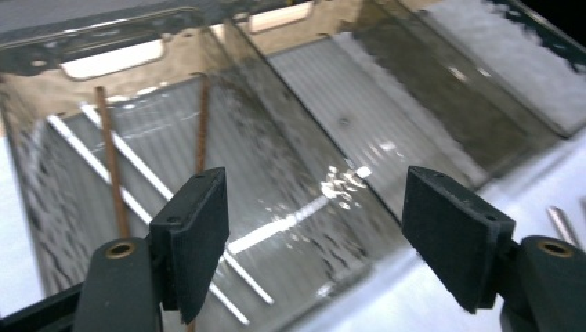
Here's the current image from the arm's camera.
> What's the distance to the point at x=270, y=126 from the camera position?
22.4cm.
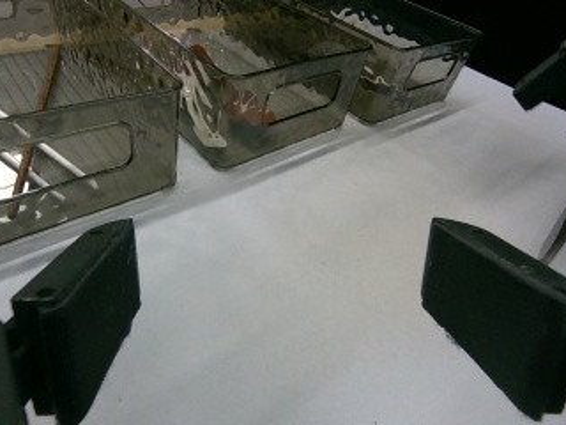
> What's the distance to the point at x=497, y=390 from the camera position?
20.8cm.
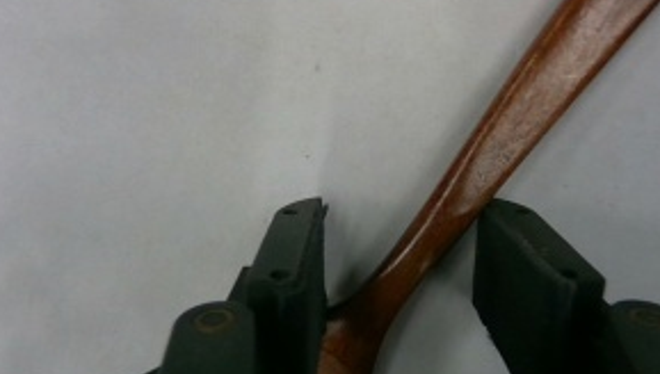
> What's the distance to the point at x=455, y=188 from the camera position?
9.9cm.
